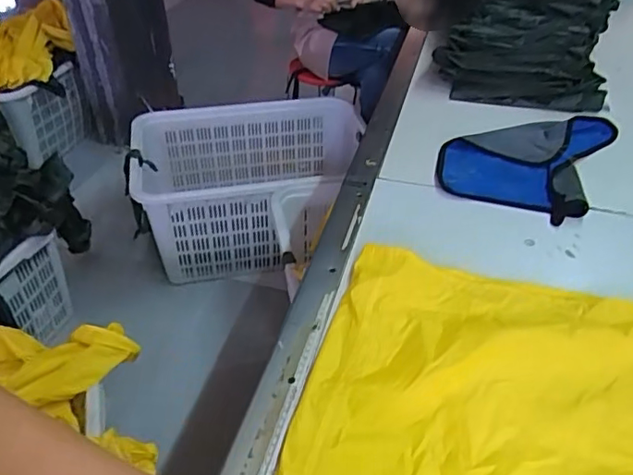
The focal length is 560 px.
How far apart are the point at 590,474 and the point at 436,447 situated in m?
0.143

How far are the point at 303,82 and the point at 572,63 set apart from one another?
61.93 inches

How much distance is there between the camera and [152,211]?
1738mm

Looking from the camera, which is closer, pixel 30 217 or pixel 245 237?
pixel 30 217

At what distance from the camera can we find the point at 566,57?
46.63 inches

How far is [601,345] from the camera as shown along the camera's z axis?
25.21 inches

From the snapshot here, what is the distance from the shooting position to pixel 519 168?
97.8 cm

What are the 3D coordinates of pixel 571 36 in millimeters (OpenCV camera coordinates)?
(574, -452, 1254)

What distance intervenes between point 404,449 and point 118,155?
94.16 inches

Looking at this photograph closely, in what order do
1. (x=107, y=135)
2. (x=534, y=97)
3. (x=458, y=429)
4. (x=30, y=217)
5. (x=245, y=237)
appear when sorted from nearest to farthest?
(x=458, y=429) → (x=534, y=97) → (x=30, y=217) → (x=245, y=237) → (x=107, y=135)

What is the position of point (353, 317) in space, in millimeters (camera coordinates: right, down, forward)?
(44, 95, 666)

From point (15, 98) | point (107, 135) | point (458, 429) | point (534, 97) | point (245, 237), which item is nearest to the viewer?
point (458, 429)

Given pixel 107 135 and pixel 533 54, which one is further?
pixel 107 135

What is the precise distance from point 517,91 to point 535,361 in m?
0.773

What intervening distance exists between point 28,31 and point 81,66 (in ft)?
0.771

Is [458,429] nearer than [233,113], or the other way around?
[458,429]

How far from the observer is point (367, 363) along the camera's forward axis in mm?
607

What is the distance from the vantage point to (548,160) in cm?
99.4

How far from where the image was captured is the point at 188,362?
2226mm

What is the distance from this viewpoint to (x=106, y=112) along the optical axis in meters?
2.448

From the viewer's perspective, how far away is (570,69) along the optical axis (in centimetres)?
118.5

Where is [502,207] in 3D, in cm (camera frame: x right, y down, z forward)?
(29.5, -4.7, 88.4)

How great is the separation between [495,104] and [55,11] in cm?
200.2
